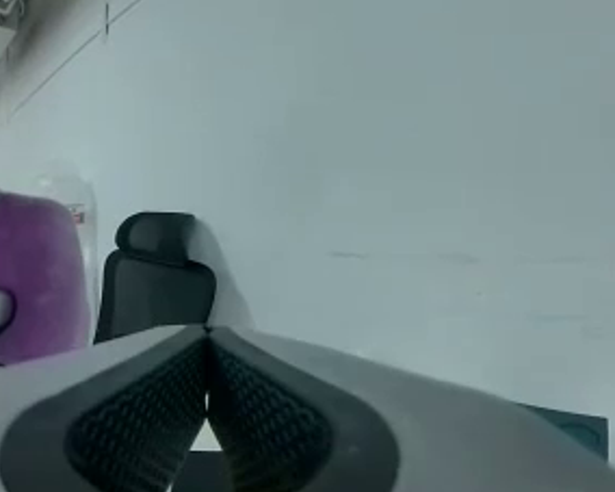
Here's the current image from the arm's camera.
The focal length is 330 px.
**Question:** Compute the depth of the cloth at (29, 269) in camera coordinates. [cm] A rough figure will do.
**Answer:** Roughly 16 cm from the viewpoint.

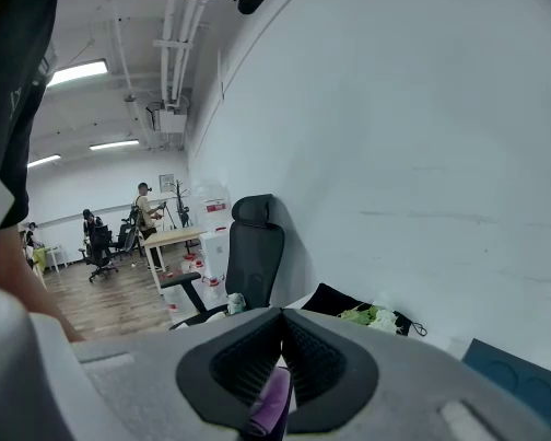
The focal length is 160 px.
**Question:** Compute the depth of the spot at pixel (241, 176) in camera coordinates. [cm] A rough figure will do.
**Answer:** Roughly 128 cm from the viewpoint.

